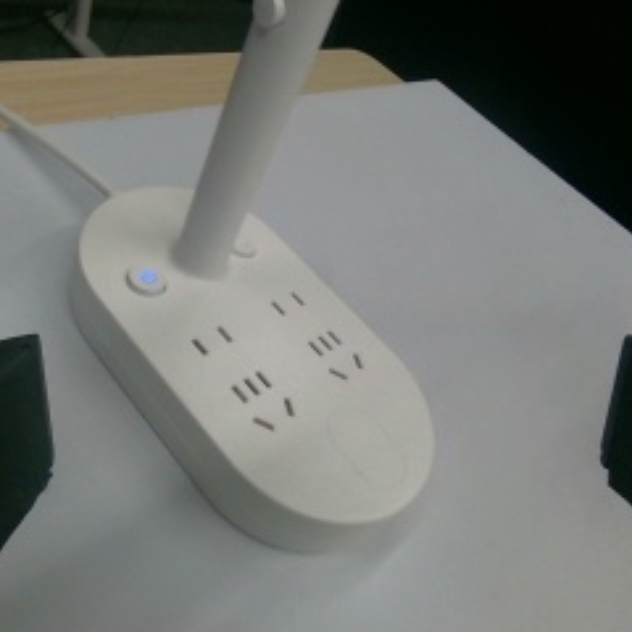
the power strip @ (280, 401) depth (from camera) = 21.4 centimetres
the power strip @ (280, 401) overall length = 16.7 centimetres
